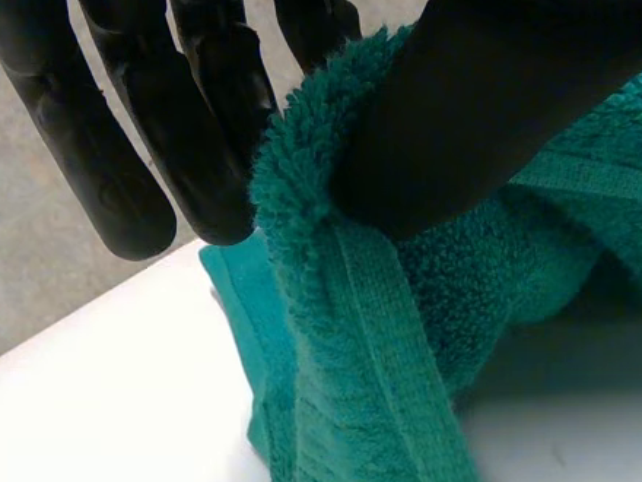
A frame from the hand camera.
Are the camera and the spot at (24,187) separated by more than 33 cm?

Yes.

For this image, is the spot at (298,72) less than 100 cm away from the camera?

Yes.

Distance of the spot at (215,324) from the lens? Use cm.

42.2 cm or so.

